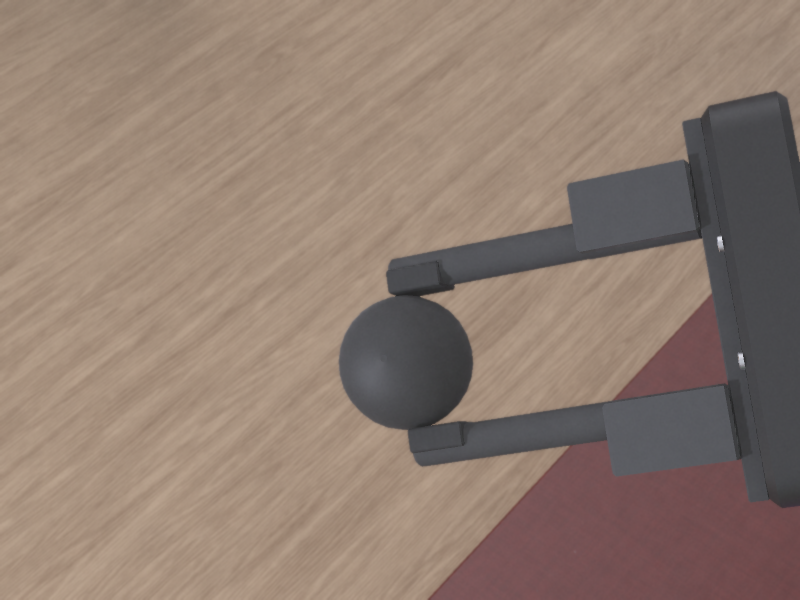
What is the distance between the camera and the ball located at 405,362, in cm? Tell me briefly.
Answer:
37.9 cm or so.
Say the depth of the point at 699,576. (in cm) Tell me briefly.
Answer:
I'd say 65.5 cm.
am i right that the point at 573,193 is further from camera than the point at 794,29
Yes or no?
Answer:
no
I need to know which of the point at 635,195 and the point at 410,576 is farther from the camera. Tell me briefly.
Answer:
It's the point at 410,576.
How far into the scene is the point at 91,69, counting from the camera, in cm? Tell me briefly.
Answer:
It's roughly 212.5 cm from the lens.
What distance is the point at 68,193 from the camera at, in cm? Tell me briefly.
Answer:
Maybe 191.6 cm.
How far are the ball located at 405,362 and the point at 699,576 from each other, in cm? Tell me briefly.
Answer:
That's roughly 34.0 cm.
